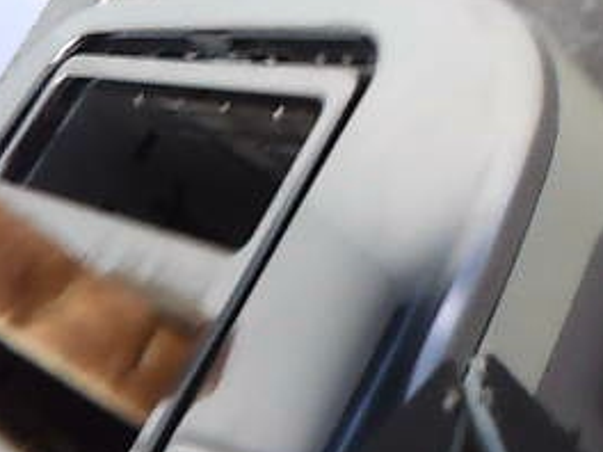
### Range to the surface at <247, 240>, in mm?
206 mm

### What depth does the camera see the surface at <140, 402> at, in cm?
21.4 cm

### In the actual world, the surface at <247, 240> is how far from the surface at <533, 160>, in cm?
6.4 cm

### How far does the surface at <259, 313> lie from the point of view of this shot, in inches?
7.4 in

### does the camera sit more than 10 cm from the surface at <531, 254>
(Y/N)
Y

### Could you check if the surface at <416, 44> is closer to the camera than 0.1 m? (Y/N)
N

